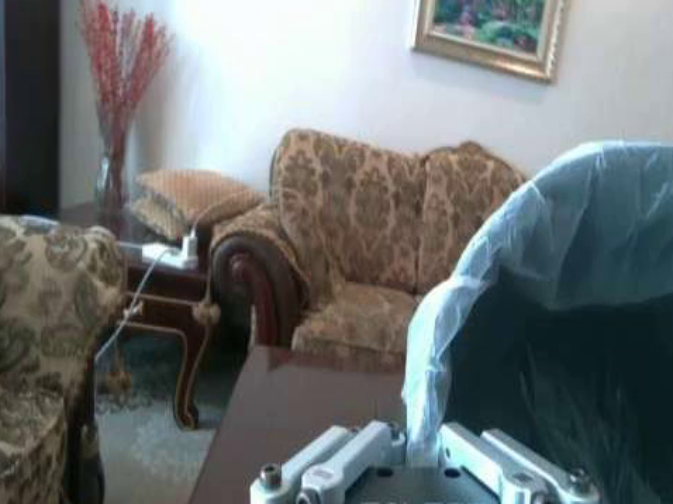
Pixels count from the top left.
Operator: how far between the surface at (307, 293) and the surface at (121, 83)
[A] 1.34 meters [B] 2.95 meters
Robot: A
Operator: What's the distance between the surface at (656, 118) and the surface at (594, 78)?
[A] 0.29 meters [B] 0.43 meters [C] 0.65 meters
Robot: B
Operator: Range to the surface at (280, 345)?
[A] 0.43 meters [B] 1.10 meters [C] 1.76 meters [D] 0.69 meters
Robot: C
